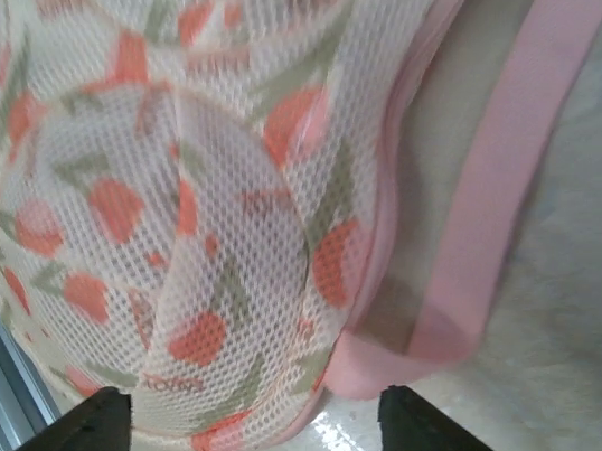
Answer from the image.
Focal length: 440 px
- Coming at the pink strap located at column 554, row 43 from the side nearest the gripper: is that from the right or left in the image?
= left
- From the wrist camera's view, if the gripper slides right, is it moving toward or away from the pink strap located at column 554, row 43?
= toward
